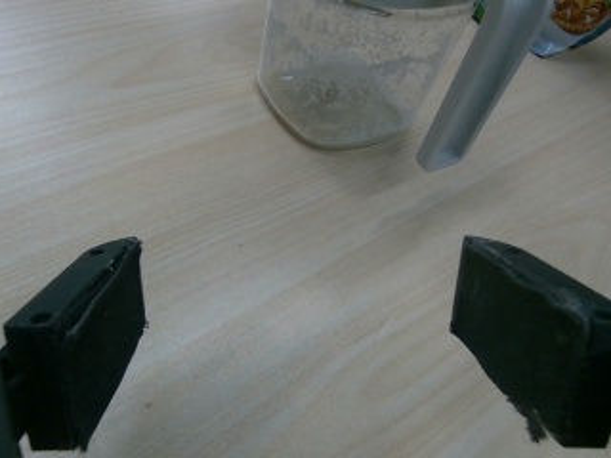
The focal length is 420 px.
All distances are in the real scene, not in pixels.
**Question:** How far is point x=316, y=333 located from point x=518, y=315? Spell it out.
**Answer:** seven centimetres

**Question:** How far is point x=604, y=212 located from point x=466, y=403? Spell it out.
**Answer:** fourteen centimetres

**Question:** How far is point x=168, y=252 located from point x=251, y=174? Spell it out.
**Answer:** five centimetres

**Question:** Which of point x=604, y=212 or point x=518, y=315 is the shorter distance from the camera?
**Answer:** point x=518, y=315

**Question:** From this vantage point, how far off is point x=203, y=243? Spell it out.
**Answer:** fifteen centimetres

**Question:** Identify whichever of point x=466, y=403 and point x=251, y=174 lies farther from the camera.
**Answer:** point x=251, y=174

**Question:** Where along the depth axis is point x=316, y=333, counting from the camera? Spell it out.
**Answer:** fourteen centimetres

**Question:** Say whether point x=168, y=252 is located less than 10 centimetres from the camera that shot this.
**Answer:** nope

